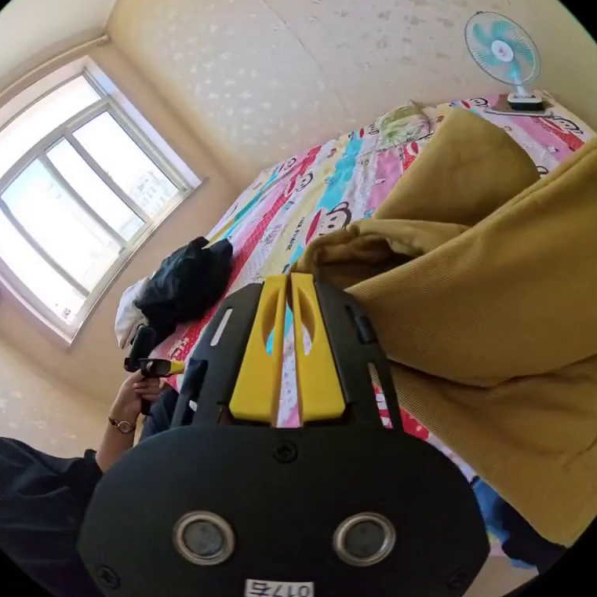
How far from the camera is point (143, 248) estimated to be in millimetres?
1332

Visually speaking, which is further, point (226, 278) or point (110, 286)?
point (110, 286)

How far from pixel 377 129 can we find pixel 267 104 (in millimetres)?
780

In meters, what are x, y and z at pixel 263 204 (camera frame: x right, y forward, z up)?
(-0.179, 1.088, 0.494)

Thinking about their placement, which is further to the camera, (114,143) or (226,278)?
(114,143)

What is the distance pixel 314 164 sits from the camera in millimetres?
1077

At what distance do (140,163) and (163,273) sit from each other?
1.55 meters

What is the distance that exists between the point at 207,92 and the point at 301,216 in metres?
1.45

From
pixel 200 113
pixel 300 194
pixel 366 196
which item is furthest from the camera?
pixel 200 113

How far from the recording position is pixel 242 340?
79 mm

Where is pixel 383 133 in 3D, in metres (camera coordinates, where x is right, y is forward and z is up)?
(0.414, 0.821, 0.762)

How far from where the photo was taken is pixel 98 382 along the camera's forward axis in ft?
3.77

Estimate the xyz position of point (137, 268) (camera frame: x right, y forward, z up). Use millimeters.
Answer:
(-1147, 1315, 195)

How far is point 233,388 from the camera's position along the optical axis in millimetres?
66

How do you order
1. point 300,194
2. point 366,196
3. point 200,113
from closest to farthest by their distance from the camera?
1. point 366,196
2. point 300,194
3. point 200,113

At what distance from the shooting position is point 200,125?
1393mm

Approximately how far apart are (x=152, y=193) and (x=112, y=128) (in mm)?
778

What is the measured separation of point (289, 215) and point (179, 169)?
150.5cm

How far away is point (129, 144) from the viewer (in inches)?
50.33

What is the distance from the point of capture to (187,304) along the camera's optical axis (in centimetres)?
67.3

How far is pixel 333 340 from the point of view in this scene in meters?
0.08

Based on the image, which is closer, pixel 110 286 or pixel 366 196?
pixel 366 196

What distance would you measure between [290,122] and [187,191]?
1.09 m
